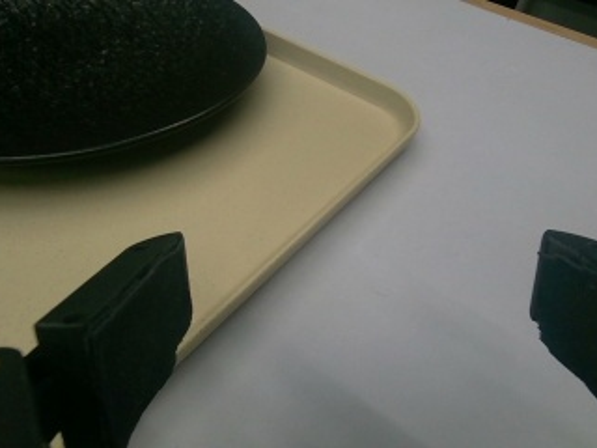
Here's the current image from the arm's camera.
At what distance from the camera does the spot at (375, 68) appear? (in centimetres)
28.6cm
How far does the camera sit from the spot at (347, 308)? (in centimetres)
15.4cm
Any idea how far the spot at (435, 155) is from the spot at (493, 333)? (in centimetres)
10.8cm
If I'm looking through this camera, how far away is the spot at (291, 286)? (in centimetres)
15.9cm
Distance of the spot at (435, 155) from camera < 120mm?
no
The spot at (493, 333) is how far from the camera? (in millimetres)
153mm
